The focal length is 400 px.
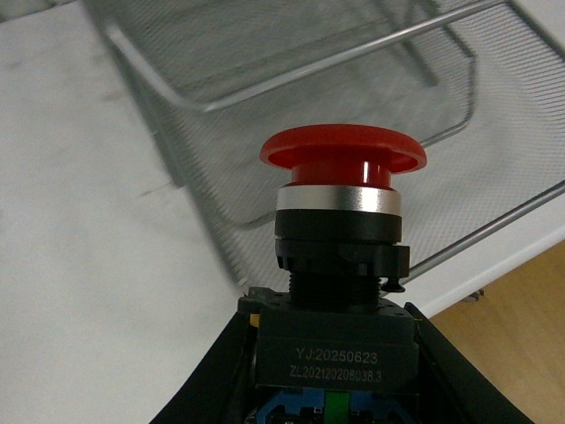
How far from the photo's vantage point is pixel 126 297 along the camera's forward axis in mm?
315

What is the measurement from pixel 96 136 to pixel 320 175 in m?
0.351

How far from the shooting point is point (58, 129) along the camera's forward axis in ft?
1.249

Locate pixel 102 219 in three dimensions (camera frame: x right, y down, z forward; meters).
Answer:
(-0.156, 0.007, 0.342)

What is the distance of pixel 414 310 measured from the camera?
3.60 inches

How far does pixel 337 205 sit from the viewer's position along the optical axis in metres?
0.083

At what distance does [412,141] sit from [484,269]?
0.282 meters

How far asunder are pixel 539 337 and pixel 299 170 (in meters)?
1.132

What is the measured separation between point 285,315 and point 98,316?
0.279 meters

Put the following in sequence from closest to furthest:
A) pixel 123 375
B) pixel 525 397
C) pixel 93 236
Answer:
pixel 123 375
pixel 93 236
pixel 525 397

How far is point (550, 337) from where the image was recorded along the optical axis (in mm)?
967

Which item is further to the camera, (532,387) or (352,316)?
(532,387)

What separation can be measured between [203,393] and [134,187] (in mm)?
316

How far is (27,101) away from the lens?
394 mm

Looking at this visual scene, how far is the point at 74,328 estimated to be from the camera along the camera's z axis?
1.000 feet

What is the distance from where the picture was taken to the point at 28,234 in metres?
0.336

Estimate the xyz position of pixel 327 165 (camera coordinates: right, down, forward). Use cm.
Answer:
(1.0, -1.0, 8.6)

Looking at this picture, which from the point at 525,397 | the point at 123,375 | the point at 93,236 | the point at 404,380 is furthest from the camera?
the point at 525,397

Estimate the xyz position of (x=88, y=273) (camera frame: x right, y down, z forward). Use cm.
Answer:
(-15.8, 5.1, 32.2)

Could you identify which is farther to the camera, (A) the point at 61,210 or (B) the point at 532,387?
(B) the point at 532,387

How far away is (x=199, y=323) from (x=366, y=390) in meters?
0.253

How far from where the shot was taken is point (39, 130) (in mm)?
380

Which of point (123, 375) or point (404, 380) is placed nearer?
point (404, 380)
